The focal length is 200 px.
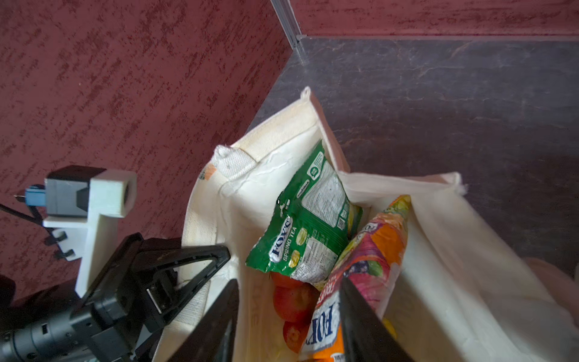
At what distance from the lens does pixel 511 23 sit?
1.243 ft

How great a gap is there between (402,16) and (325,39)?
203 mm

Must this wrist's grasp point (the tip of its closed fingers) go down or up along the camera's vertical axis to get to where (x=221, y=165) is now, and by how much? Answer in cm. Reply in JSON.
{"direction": "up", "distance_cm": 6.0}

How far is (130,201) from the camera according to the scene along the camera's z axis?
176 mm

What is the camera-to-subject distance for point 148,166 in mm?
490

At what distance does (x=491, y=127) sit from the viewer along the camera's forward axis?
342 mm

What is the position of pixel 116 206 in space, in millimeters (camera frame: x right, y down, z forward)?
(-129, 22, 155)

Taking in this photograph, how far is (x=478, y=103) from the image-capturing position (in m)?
0.36

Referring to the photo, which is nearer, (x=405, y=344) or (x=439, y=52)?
(x=405, y=344)

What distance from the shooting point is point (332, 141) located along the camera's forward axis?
181 millimetres

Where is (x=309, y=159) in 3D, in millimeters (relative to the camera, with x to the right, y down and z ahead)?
(24, -16, 208)

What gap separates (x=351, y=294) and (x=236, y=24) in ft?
2.10

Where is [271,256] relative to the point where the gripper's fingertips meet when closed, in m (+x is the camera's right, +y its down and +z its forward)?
(-0.013, 0.022, 0.101)

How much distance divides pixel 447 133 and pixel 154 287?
479 millimetres

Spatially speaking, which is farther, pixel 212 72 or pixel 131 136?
pixel 212 72

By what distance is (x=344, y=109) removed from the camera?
1.592 feet

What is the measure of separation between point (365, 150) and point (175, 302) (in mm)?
393

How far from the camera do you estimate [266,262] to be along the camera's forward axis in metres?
0.19

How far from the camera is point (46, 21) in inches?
12.29

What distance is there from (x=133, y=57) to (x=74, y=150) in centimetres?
20.2

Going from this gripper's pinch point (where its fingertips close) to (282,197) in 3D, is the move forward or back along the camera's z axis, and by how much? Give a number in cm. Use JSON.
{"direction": "forward", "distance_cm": 10.6}

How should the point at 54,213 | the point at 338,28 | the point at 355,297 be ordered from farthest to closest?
the point at 338,28, the point at 54,213, the point at 355,297

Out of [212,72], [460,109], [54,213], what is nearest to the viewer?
[54,213]

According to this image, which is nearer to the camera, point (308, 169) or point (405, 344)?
point (308, 169)

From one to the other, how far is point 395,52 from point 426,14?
8.4cm

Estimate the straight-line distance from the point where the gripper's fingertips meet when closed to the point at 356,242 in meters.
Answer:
0.09

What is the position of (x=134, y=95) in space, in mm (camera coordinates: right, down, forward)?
(-316, -157, 424)
